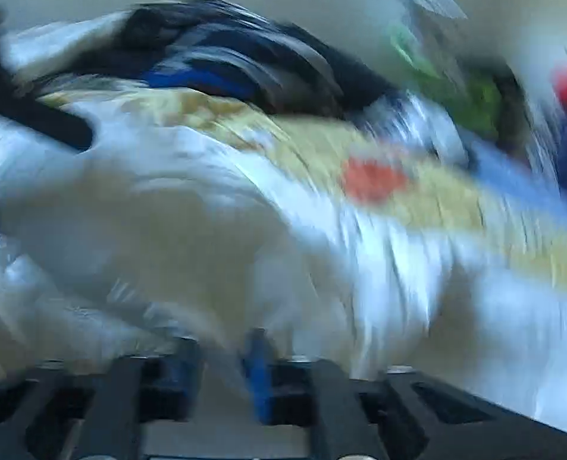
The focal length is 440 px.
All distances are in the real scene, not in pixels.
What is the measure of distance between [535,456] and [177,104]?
1.931 ft

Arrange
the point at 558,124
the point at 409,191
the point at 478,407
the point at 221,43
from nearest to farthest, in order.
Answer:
the point at 478,407 → the point at 409,191 → the point at 221,43 → the point at 558,124

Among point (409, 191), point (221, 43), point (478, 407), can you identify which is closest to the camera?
point (478, 407)

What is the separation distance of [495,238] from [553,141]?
43.28 inches

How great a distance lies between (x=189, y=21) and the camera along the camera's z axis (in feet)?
2.825

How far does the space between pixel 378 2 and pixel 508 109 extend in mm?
916

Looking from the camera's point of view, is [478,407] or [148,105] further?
[148,105]

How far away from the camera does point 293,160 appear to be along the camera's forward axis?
49.6 centimetres

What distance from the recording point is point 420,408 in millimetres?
73

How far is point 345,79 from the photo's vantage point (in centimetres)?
83.0

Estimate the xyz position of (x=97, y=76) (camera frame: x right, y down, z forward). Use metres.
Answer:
(-0.378, -0.323, 0.820)

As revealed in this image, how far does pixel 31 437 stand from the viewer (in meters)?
0.056

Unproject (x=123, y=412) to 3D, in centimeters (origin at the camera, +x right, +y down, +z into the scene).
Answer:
(-2.6, 3.1, 6.7)

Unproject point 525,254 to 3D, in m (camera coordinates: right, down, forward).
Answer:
(0.254, 0.025, 0.414)

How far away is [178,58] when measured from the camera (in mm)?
700

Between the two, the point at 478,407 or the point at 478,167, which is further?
the point at 478,167

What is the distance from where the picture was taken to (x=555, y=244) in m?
0.449

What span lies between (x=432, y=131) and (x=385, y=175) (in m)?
0.242

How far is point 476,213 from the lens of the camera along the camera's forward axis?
48.1 cm

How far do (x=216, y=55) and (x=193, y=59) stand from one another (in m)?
0.045

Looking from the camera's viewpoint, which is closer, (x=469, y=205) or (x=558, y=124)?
(x=469, y=205)

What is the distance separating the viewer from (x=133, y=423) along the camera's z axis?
0.064 metres

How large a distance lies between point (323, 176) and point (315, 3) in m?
1.984
